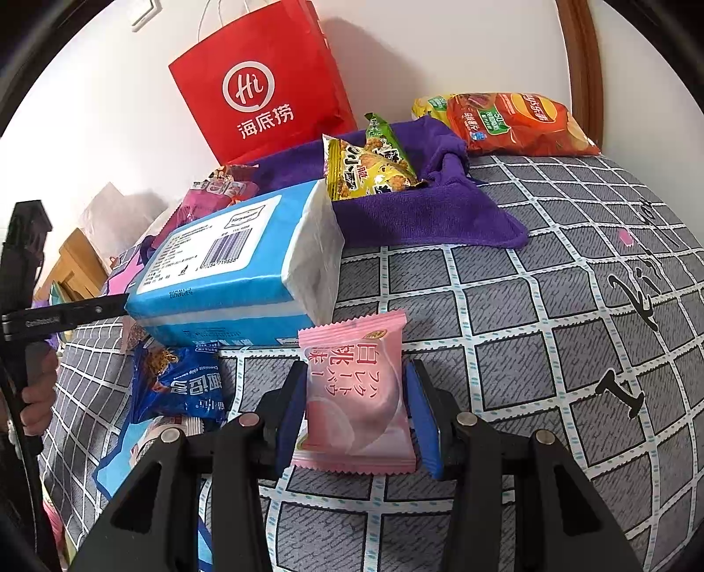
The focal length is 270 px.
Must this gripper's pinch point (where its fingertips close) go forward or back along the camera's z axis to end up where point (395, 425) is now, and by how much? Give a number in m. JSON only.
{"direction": "back", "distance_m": 0.030}

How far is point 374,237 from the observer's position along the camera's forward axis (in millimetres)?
187

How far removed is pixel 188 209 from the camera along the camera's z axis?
236 mm

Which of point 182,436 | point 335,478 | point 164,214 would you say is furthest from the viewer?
point 164,214

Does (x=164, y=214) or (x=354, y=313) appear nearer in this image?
(x=354, y=313)

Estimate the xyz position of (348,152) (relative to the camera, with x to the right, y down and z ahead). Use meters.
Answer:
(-0.008, -0.115, 0.191)

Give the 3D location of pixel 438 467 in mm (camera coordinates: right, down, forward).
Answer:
(22, 47, 63)

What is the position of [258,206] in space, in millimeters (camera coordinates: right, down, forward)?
(-62, -58, 154)

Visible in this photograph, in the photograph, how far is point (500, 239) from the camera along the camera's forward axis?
15.8 centimetres

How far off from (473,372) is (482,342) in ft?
0.05

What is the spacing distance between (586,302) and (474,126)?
22.7 cm

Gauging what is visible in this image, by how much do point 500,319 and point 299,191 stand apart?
13.4 centimetres

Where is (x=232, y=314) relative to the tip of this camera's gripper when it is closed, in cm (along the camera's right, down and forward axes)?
(-6.8, -2.8, 0.4)

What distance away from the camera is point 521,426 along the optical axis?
90 mm

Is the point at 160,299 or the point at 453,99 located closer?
the point at 160,299

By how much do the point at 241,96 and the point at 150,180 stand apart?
16.22 inches

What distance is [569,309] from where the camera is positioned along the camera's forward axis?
114 mm

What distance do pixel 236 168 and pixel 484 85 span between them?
446 millimetres

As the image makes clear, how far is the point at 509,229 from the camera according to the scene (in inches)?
6.10

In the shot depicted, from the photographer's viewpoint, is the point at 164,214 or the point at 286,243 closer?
the point at 286,243

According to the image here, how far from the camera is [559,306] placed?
11.8 cm

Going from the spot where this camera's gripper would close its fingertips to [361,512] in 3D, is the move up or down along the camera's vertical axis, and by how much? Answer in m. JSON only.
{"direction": "down", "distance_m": 0.047}

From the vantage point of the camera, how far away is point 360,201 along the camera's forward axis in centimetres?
17.3

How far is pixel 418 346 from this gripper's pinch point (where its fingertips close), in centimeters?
3.1

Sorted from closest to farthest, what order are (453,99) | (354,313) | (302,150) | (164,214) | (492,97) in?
1. (354,313)
2. (492,97)
3. (453,99)
4. (302,150)
5. (164,214)

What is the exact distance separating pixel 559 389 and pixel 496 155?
0.26 metres

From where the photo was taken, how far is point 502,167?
0.736 feet
